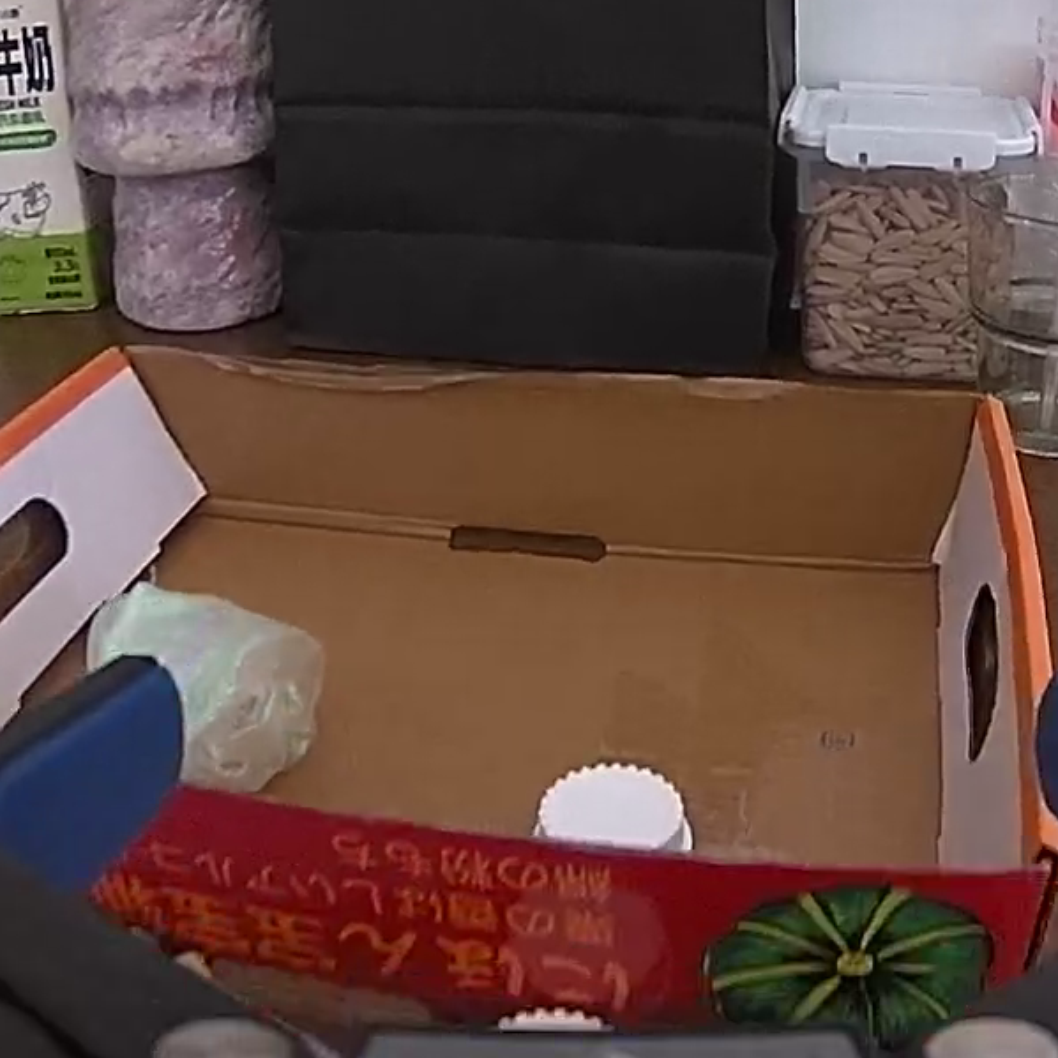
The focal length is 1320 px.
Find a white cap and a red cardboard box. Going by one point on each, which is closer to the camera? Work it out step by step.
White cap: pixel (634, 809), depth ≈ 33.1 cm
Red cardboard box: pixel (772, 594), depth ≈ 45.7 cm
Comparison: 33.1 < 45.7
Closer: white cap
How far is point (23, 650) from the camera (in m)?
0.395
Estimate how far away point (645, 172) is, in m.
0.616
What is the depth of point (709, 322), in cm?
63.3
